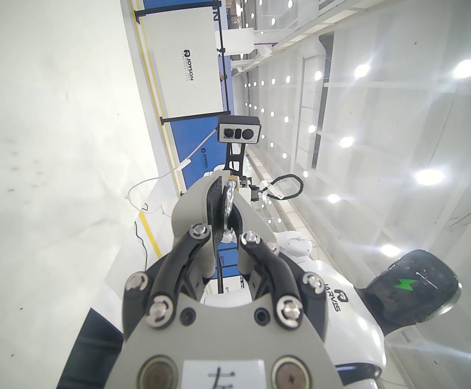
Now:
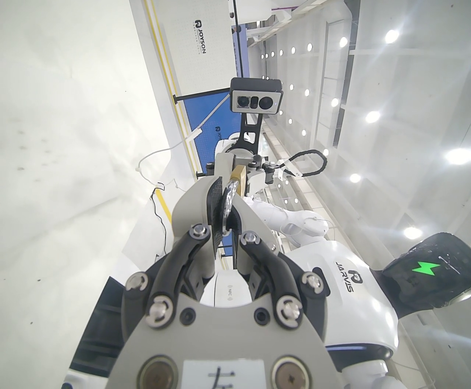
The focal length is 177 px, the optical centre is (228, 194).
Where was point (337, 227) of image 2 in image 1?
[319, 246]
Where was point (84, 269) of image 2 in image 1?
[67, 297]
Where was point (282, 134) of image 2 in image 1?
[264, 156]
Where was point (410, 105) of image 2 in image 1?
[379, 132]
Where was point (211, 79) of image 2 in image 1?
[198, 104]
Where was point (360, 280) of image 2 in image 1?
[346, 299]
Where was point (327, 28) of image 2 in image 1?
[304, 63]
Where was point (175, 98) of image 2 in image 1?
[162, 120]
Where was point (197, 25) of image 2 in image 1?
[186, 55]
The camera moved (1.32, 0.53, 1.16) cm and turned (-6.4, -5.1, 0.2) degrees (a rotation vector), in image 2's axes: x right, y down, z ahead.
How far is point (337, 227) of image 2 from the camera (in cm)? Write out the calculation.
Match in image 1: (319, 246)
Lens distortion: small
With the camera's turn undone = (319, 246) rotated by (6.4, 5.1, -0.2) degrees = (337, 227)
Shift in x = 337 − 337 = 0 px, too small to triangulate
Estimated depth ≈ 540.3 cm
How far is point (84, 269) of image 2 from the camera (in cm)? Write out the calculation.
Match in image 1: (67, 297)
Lens distortion: too large to triangulate
Estimated depth ≈ 25.6 cm
